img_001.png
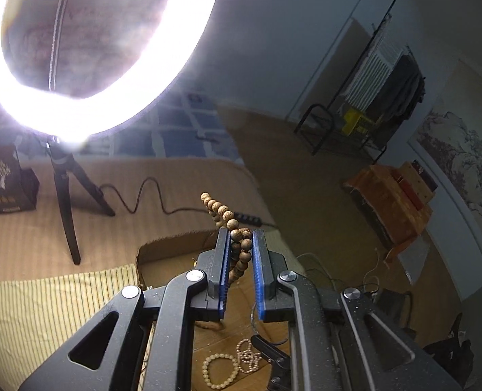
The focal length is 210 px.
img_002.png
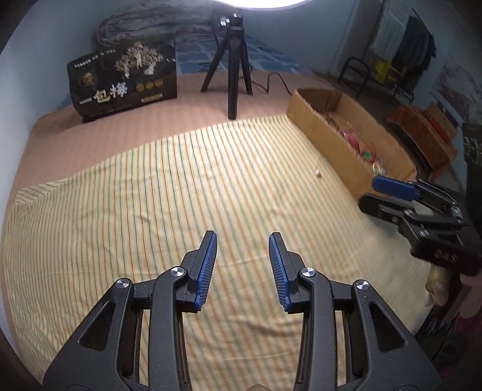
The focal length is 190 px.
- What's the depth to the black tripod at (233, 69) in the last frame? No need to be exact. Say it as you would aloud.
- twenty-eight centimetres
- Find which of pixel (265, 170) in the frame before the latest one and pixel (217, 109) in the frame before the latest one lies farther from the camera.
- pixel (217, 109) in the frame before the latest one
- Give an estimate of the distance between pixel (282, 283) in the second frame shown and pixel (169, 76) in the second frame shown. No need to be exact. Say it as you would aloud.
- thirty-nine centimetres
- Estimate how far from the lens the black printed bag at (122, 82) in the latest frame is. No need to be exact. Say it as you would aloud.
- twenty-seven centimetres
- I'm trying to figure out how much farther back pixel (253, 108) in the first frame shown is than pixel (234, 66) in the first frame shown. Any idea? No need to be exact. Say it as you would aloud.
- thirty-nine centimetres
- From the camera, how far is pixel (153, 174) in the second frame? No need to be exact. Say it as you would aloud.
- twenty-three centimetres
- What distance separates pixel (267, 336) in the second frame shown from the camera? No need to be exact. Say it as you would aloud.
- fifteen centimetres
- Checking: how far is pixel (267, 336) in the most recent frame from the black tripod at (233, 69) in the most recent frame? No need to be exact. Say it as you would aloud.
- thirty-nine centimetres
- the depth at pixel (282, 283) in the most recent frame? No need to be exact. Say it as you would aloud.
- eight centimetres
